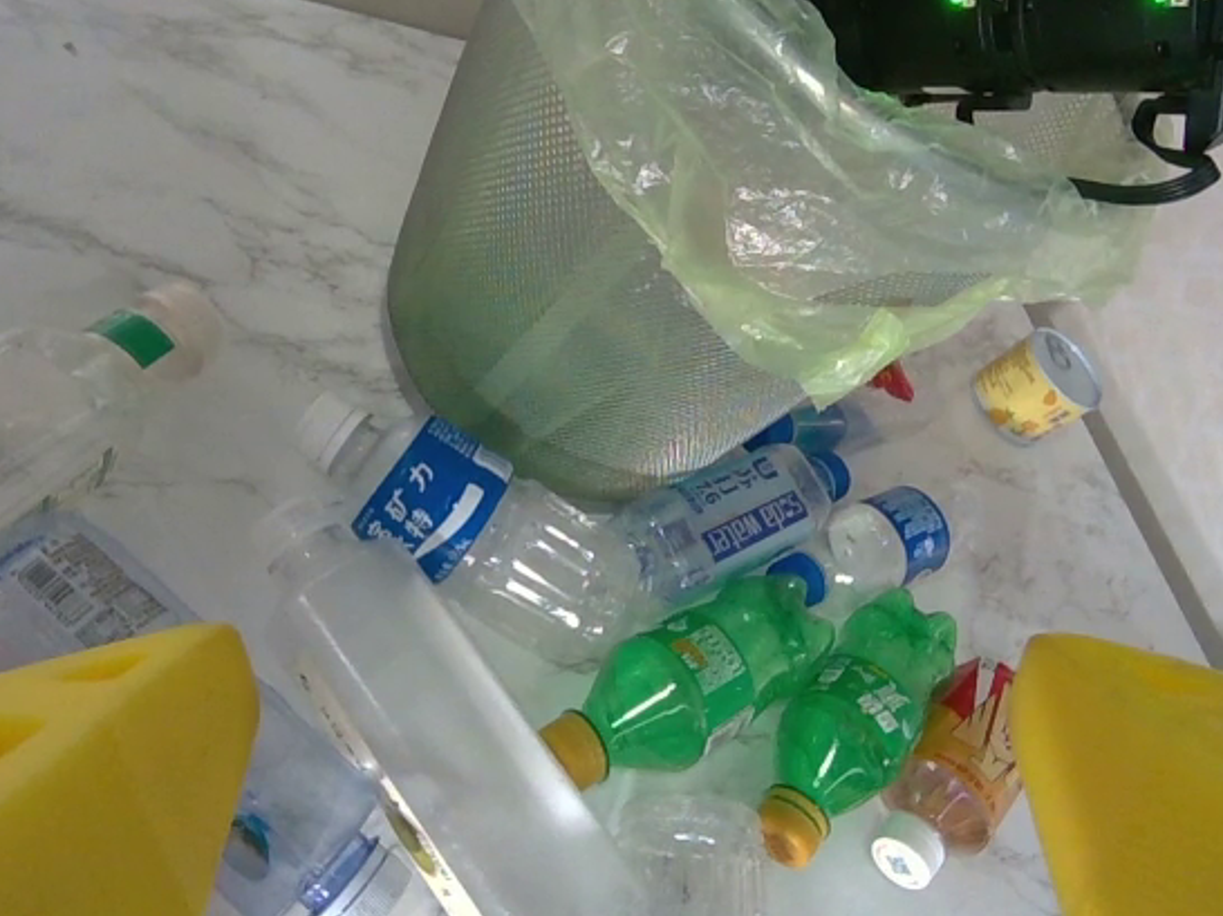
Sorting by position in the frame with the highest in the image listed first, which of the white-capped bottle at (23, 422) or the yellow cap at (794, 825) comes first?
The white-capped bottle.

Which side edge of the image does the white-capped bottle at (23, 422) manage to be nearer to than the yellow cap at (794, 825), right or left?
Left.

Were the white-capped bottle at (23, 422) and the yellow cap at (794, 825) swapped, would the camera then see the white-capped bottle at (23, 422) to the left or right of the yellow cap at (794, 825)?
Right.

